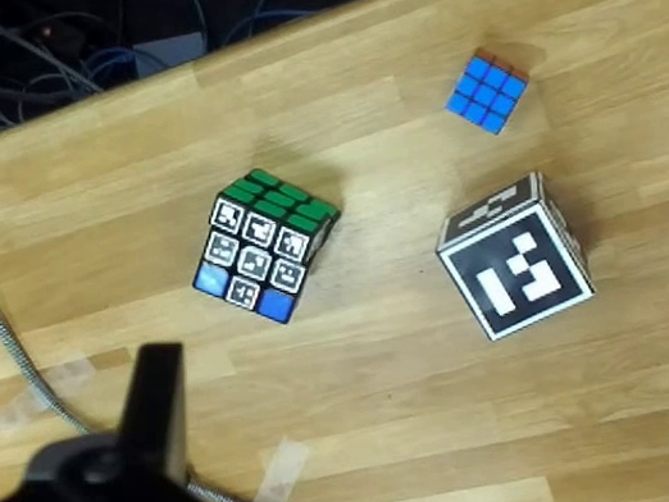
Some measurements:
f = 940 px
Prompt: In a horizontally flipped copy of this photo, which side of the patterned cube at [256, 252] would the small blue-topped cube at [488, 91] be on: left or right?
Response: left

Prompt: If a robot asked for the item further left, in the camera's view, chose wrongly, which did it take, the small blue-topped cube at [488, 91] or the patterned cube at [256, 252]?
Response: the small blue-topped cube

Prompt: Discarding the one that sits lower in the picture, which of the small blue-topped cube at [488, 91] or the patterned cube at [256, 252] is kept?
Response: the small blue-topped cube

